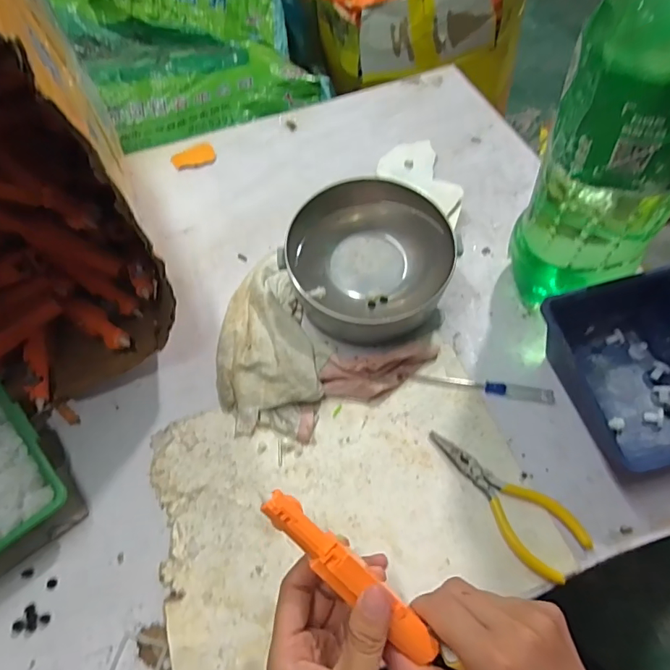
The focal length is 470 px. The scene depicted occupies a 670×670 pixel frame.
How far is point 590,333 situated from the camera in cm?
40.4

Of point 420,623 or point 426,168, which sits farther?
point 426,168

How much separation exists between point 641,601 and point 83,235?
107.4 centimetres

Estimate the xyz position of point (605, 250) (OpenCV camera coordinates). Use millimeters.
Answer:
(197, -62, 343)

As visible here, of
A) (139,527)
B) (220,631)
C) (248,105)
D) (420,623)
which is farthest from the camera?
(248,105)

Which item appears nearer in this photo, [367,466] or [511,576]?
[511,576]

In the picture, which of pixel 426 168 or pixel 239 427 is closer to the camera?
pixel 239 427

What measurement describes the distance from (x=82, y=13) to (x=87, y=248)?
0.609 metres

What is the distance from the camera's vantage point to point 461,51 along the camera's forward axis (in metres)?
0.715

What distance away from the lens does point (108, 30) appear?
0.780 m

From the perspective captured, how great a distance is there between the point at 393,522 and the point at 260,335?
0.189 meters

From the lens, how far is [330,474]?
14.54 inches

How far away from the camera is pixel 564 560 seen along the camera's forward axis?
326 mm

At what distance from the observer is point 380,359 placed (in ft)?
1.335

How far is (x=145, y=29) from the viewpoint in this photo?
0.787 m

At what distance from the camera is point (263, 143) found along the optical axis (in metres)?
0.583

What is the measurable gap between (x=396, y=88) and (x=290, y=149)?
0.171 metres

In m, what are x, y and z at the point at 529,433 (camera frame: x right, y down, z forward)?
(0.156, 0.079, 0.377)

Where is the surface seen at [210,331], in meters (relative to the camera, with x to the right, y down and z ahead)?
(-0.118, -0.003, 0.446)

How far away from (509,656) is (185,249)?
0.444 m

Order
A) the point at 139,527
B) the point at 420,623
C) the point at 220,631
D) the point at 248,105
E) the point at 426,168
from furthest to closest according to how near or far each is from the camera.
1. the point at 248,105
2. the point at 426,168
3. the point at 139,527
4. the point at 220,631
5. the point at 420,623

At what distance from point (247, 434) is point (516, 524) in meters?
0.217

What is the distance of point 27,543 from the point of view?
1.135 feet
